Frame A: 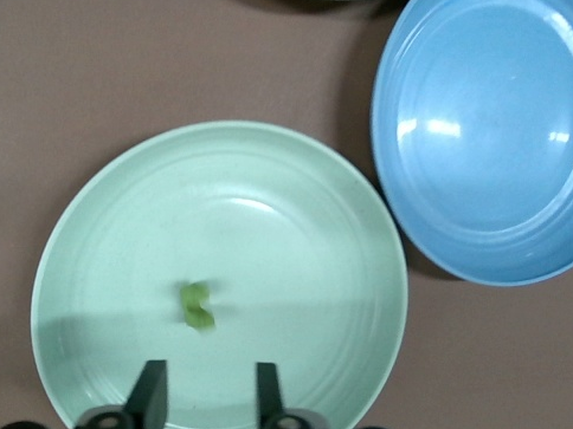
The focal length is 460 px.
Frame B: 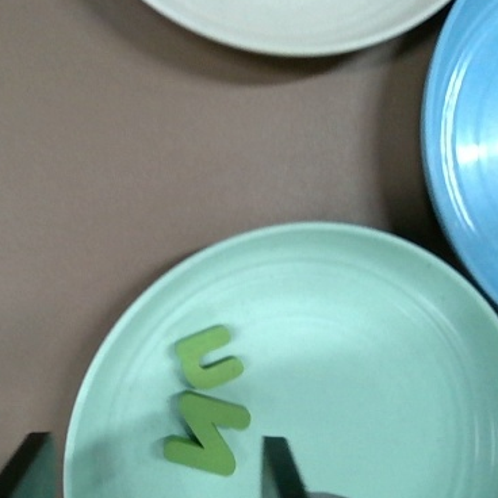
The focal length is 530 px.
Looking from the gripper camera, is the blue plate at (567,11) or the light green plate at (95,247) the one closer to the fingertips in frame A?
the light green plate
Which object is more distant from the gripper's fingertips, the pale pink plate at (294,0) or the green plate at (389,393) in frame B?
the pale pink plate
